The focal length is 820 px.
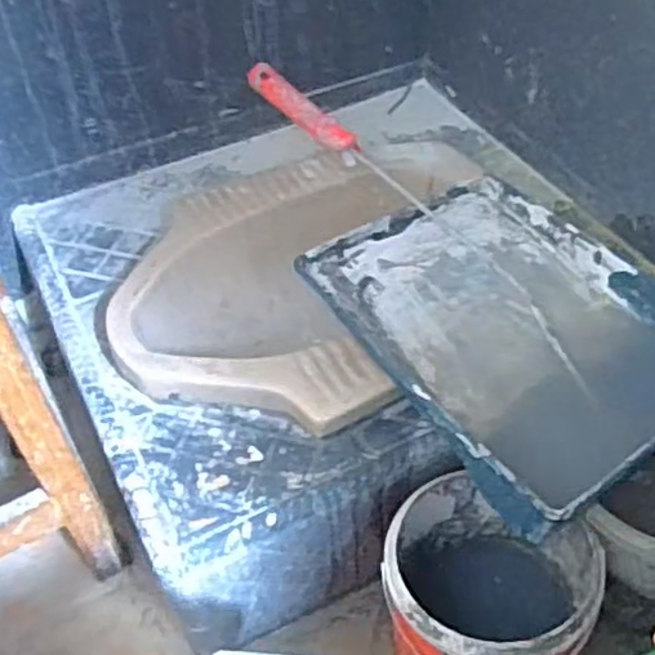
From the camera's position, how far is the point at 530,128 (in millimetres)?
1035

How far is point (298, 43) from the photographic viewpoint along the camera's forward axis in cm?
111.4

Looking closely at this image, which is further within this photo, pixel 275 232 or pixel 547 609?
pixel 275 232

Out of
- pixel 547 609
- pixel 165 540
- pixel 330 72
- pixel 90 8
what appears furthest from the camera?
pixel 330 72

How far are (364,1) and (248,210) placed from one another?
13.62 inches

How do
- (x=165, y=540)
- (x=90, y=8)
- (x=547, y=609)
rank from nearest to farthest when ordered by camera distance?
(x=165, y=540) → (x=547, y=609) → (x=90, y=8)

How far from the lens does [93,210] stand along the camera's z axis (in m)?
1.070

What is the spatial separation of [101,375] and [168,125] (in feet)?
1.304

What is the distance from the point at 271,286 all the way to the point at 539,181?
373mm

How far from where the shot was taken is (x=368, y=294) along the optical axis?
0.815m

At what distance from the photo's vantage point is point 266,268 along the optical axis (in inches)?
39.20

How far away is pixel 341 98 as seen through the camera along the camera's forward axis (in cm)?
118.7

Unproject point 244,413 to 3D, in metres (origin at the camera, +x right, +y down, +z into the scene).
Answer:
(-0.084, 0.087, 0.821)

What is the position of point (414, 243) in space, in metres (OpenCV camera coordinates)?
(0.091, -0.088, 0.864)

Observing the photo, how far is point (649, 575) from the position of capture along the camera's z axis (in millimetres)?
717

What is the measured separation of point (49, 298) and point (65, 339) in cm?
7.6

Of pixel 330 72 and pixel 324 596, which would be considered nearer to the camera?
pixel 324 596

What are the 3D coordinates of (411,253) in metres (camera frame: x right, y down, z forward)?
(0.088, -0.077, 0.856)

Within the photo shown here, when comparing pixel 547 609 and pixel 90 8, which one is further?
pixel 90 8

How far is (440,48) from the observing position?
1150 millimetres

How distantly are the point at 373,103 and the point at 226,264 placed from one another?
0.382 metres

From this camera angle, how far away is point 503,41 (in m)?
1.029

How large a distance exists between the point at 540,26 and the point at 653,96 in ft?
0.598
